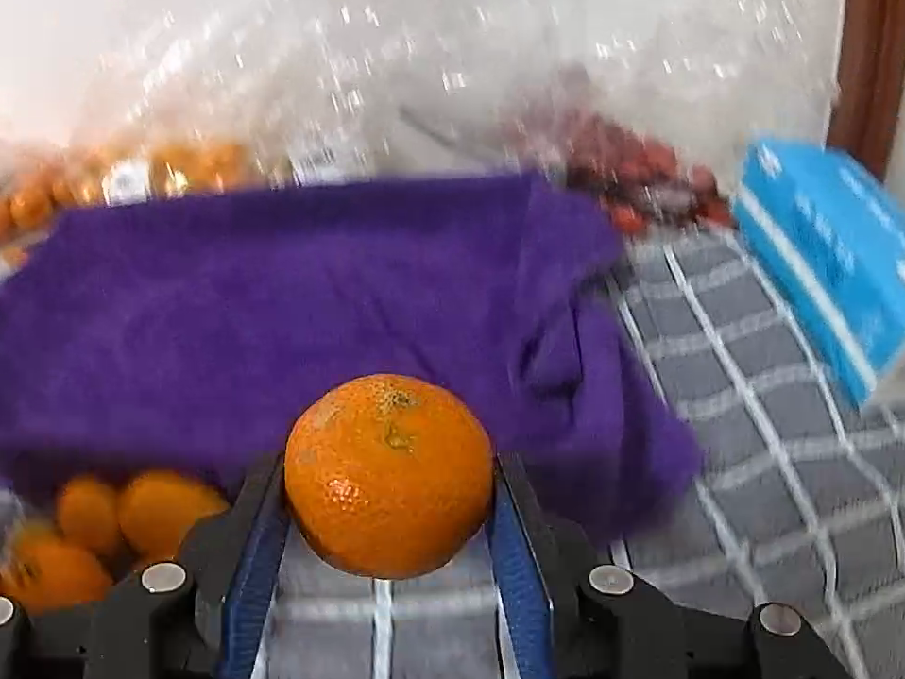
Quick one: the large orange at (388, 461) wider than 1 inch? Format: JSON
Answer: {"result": true}
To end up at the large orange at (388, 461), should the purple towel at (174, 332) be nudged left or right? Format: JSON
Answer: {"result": "right"}
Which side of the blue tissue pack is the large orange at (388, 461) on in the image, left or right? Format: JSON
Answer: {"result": "left"}
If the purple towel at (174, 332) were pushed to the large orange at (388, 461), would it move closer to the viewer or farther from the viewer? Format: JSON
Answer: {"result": "closer"}
